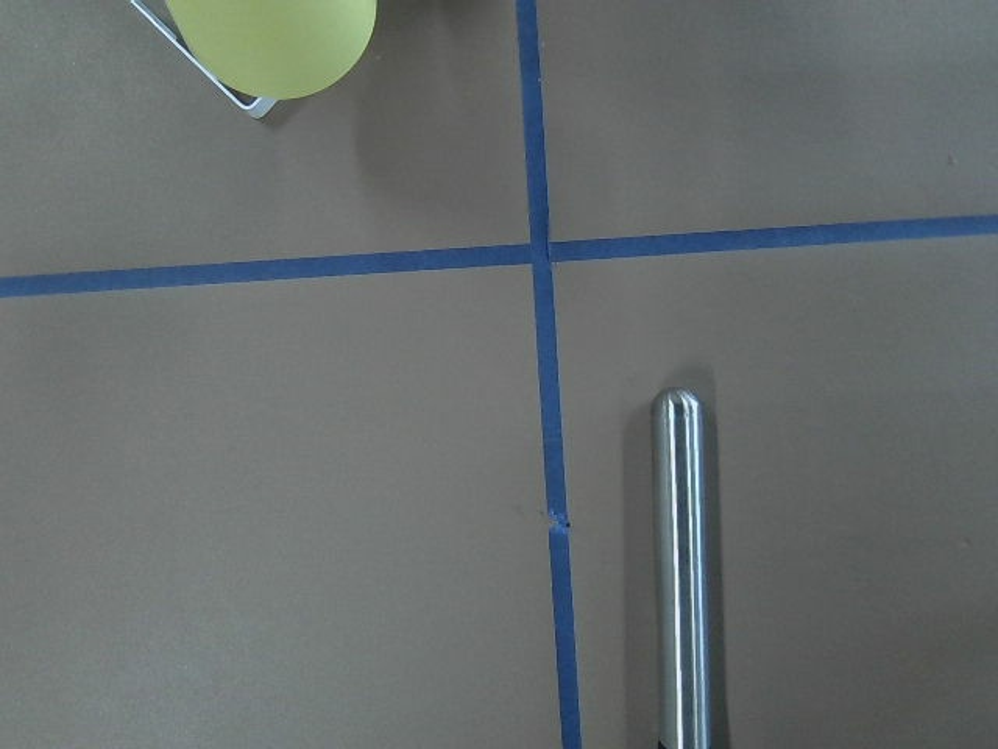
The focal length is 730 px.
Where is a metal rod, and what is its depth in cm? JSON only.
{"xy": [683, 687], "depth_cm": 35.2}
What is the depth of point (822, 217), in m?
0.36
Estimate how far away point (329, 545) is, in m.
0.37
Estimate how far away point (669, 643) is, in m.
0.35
